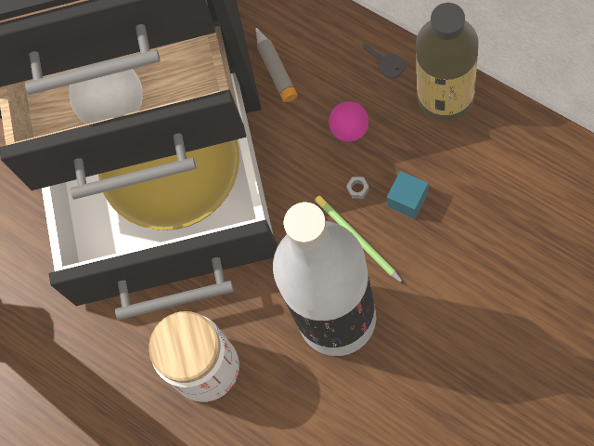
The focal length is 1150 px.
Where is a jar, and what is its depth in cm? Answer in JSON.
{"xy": [194, 356], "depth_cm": 100.5}
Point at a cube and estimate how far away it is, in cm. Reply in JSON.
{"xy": [407, 194], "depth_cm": 111.1}
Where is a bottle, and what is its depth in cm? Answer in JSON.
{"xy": [324, 282], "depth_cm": 89.8}
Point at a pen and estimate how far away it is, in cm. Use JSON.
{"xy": [363, 242], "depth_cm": 112.5}
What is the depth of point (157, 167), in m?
1.015
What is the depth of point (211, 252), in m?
1.068
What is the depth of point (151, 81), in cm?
109.2
